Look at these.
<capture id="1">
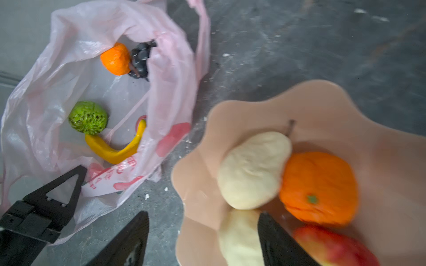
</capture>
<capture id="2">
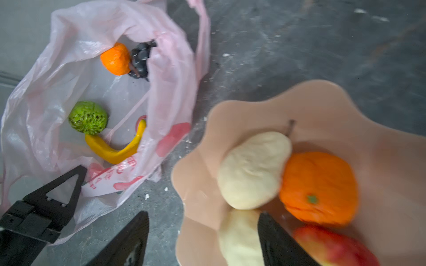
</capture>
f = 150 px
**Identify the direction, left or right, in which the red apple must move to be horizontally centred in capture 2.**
left

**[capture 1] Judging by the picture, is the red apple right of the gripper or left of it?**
right

